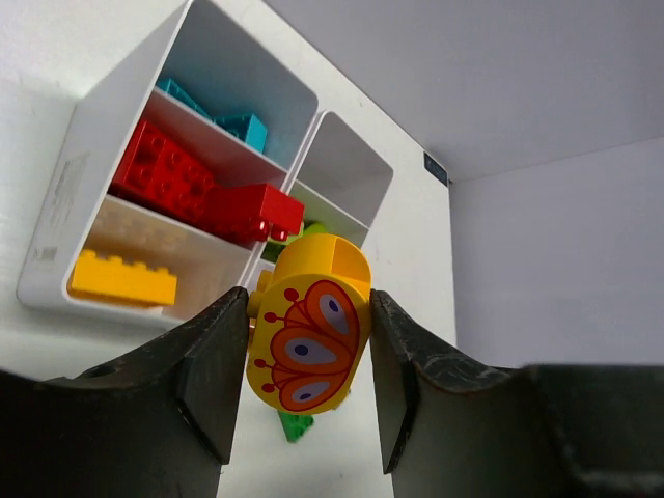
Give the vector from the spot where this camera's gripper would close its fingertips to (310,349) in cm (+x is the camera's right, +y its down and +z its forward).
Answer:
(0.1, 1.6, -0.9)

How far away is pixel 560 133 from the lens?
665 mm

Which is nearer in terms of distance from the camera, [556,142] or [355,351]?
[355,351]

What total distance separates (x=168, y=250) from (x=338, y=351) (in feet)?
0.513

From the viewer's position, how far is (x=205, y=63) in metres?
0.232

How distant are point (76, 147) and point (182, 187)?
7.3cm

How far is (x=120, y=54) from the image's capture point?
11.68 inches

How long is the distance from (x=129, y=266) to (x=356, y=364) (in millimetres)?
177

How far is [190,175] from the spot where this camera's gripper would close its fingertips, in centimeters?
11.4

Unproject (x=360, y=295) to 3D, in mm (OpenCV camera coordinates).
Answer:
(12, 14, 132)

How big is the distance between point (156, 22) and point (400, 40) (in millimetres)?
283

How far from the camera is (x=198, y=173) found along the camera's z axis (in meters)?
0.228

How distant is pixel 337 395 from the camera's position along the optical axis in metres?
0.149

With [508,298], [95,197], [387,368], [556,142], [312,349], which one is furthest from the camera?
[508,298]

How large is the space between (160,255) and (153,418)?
212 mm

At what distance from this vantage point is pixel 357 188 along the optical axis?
343 millimetres

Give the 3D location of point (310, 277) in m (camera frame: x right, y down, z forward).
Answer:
(-0.004, 0.008, 0.131)

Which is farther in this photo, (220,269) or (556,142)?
(556,142)

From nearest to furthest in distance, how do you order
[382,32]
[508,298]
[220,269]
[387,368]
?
[387,368], [220,269], [382,32], [508,298]

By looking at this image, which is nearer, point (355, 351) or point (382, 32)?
point (355, 351)

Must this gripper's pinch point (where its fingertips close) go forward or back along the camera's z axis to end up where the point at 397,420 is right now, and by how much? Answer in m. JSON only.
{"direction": "back", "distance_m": 0.060}

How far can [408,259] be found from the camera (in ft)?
2.056

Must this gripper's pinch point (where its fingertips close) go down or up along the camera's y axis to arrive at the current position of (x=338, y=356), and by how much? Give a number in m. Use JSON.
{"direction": "down", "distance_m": 0.019}

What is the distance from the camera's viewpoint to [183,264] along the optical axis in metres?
0.272

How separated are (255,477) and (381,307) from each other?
0.972 ft

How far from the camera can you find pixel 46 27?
0.259 metres

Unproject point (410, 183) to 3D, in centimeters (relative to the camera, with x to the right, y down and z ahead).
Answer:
(14.1, -11.4, 66.7)
